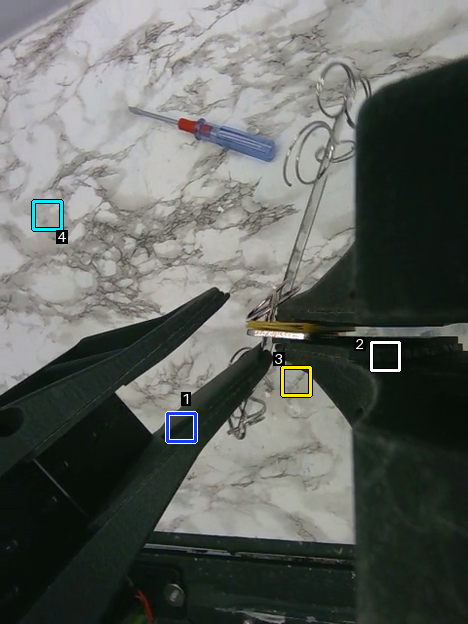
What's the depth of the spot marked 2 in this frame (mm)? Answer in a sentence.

The z-distance from the camera to the spot marked 2 is 79 millimetres.

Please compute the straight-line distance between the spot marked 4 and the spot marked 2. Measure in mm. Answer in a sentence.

The spot marked 4 and the spot marked 2 are 565 millimetres apart.

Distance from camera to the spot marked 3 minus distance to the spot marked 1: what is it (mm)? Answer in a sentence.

Relative to the spot marked 1, the spot marked 3 is further back by 295 millimetres.

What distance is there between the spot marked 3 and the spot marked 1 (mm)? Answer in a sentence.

The direct distance between the spot marked 3 and the spot marked 1 works out to 310 millimetres.

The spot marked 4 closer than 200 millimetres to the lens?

No

